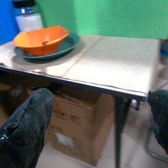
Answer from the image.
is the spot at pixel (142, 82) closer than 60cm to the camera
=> yes
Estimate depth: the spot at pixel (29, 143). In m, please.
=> 0.069m
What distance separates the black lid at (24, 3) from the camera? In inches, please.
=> 24.3in
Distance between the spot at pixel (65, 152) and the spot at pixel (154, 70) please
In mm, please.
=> 730mm
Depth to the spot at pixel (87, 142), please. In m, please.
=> 0.689m
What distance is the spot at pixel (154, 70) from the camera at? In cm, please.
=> 38.7cm
